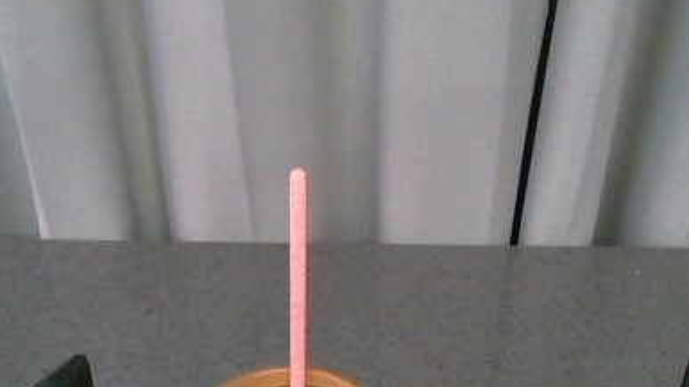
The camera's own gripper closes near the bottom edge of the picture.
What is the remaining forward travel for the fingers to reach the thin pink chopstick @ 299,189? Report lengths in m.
0.185 metres

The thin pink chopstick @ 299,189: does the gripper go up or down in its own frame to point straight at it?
down

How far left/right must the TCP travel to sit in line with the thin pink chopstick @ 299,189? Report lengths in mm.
15 millimetres to the left

